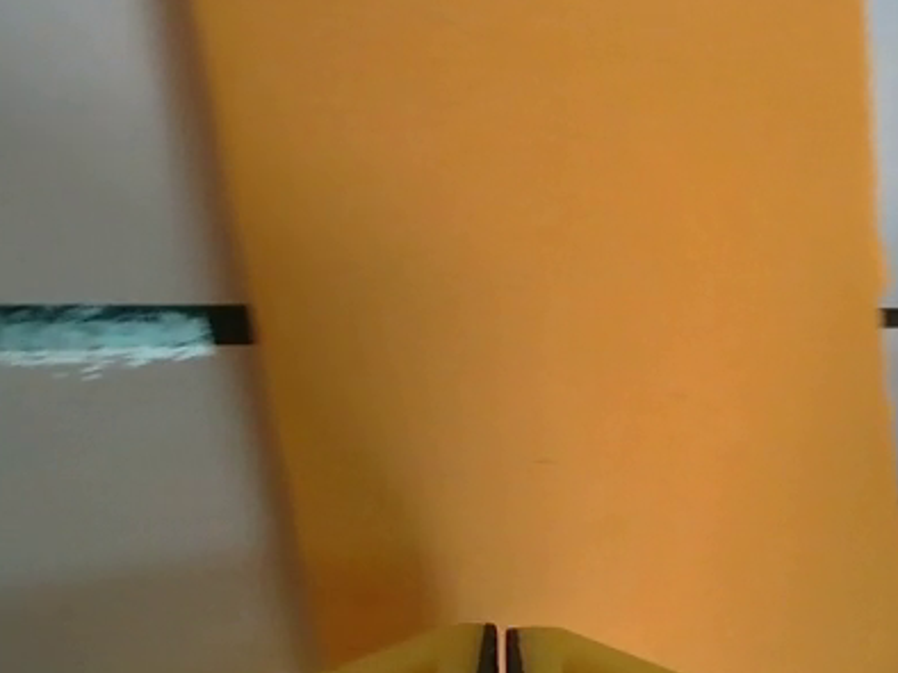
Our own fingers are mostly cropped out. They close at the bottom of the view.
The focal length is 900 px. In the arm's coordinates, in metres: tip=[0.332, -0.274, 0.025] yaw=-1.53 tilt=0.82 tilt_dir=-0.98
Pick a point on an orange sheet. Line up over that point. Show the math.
Orange sheet: pixel (532, 37)
Where the gripper would land: (415, 624)
Error right in the image ≈ 0.018 m
Error up in the image ≈ 0.070 m
Image right, in the arm's axes = (cos(yaw), sin(yaw)) = (cos(-1.53), sin(-1.53)) = (0.041, -0.999)
Image up, in the arm's axes = (-sin(yaw), cos(yaw)) = (0.999, 0.041)
Move = error right * image right + error up * image up = 0.018 * (0.041, -0.999) + 0.070 * (0.999, 0.041) = (0.071, -0.015) m
Target = tip + move = (0.332, -0.274) + (0.071, -0.015) = (0.403, -0.289) m
Length of the move = sqrt(0.071^2 + (-0.015)^2) = 0.073 m
Already lined up (within 0.02 m)? 0.073 >= 0.02, so no
